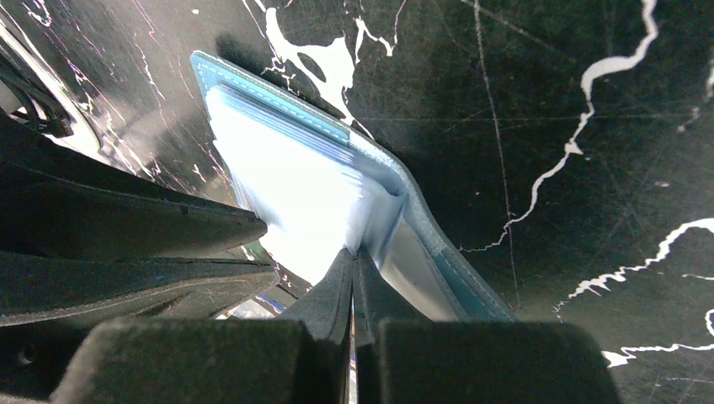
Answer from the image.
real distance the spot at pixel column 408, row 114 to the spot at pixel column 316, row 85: 1 inch
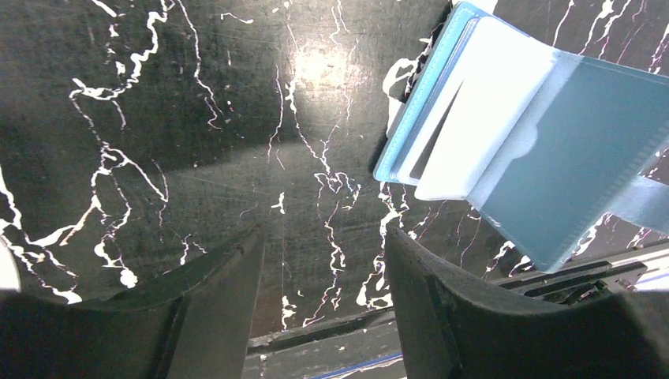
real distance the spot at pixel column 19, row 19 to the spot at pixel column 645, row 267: 25 inches
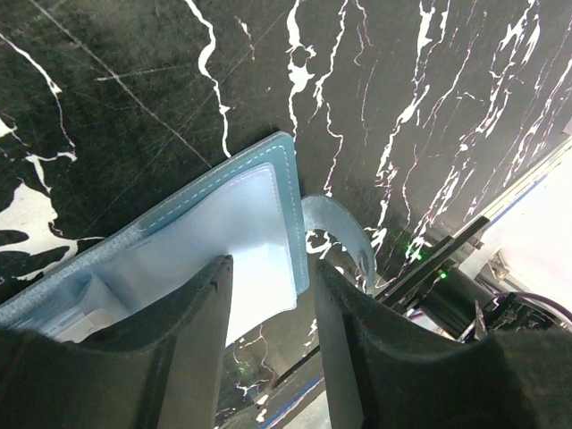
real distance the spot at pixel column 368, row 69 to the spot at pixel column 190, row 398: 5 inches
